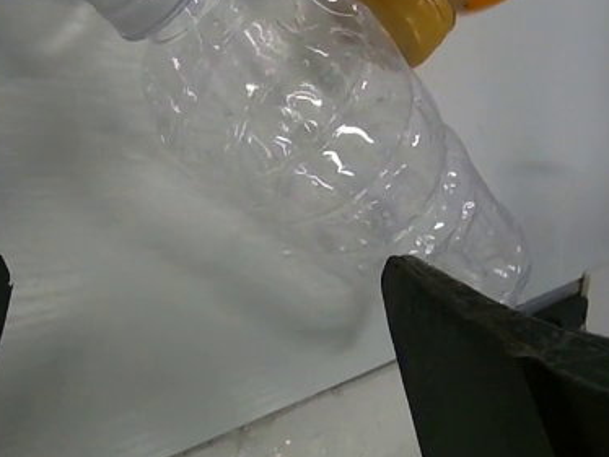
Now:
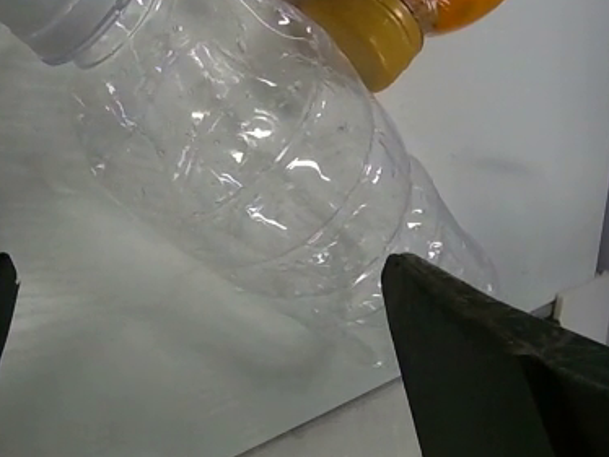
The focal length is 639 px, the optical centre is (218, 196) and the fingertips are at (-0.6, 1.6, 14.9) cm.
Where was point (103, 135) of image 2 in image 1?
[169, 105]
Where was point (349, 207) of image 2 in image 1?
[391, 167]
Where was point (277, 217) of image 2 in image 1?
[325, 177]
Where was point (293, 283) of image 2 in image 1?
[339, 239]
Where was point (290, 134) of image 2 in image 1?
[339, 102]
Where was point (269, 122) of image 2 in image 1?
[315, 95]
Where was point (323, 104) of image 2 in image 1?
[368, 75]
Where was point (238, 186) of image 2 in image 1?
[289, 149]
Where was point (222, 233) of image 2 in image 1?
[274, 192]
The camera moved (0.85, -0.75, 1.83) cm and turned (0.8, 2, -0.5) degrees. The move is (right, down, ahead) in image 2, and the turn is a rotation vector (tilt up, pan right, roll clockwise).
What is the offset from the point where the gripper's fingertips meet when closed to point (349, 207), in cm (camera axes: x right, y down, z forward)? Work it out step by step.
In image 1: (391, 167)
Lens distortion: small
Without the rotation = (391, 167) rotated by (-0.8, -2, 0.5) degrees = (367, 178)
Shift in y = 178 − 207 = -29 px
Pixels from centre = 178 − 196 = -18 px
Depth = (focal length × move down − pixels from centre × move ahead) ÷ shift = (639 × (-0.75) − (-18) × 1.83) ÷ (-29) = (-479.25 − (-32.94)) ÷ (-29) = -446.31 ÷ (-29) = 15.4 cm
Right of the camera = (x − centre x) × depth ÷ focal length = (349 − 218) × 15.4 ÷ 639 = 3.2 cm
Down from the camera = (y − centre y) × depth ÷ focal length = (207 − 196) × 15.4 ÷ 639 = 0.3 cm
From the fingertips = (right, down, depth) − fingertips = (3.2, 0.3, 15.4) − (-0.6, 1.6, 14.9) = (3.8, -1.3, 0.5) cm
Would closing now pinch that exact spot? maybe
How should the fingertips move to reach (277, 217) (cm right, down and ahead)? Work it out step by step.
In image 1: (325, 177)
Lens distortion: small
Without the rotation = (325, 177) rotated by (-0.8, -2, 0.5) degrees = (302, 187)
Shift in y = 187 − 217 = -30 px
Pixels from centre = 187 − 196 = -9 px
Depth = (focal length × move down − pixels from centre × move ahead) ÷ shift = (639 × (-0.75) − (-9) × 1.83) ÷ (-30) = (-479.25 − (-16.47)) ÷ (-30) = -462.78 ÷ (-30) = 15.4 cm
Right of the camera = (x − centre x) × depth ÷ focal length = (277 − 218) × 15.4 ÷ 639 = 1.4 cm
Down from the camera = (y − centre y) × depth ÷ focal length = (217 − 196) × 15.4 ÷ 639 = 0.5 cm
From the fingertips = (right, down, depth) − fingertips = (1.4, 0.5, 15.4) − (-0.6, 1.6, 14.9) = (2.0, -1.1, 0.5) cm
Would closing now pinch that exact spot? maybe
